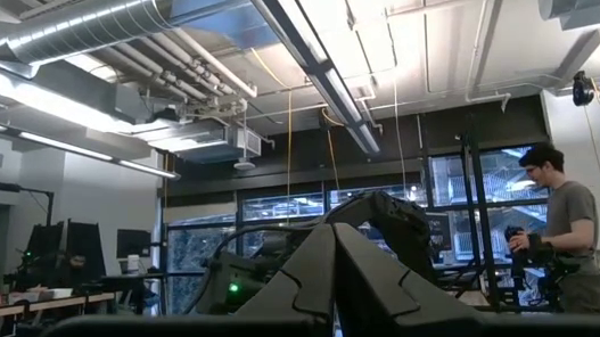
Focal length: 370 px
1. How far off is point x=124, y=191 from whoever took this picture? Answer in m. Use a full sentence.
The z-distance from the camera to point x=124, y=191 is 5.14m.
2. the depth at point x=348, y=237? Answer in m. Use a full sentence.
Measured from the camera, point x=348, y=237 is 0.09m away.
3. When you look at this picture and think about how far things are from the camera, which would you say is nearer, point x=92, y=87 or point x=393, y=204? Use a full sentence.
Between point x=92, y=87 and point x=393, y=204, the one more in the foreground is point x=393, y=204.
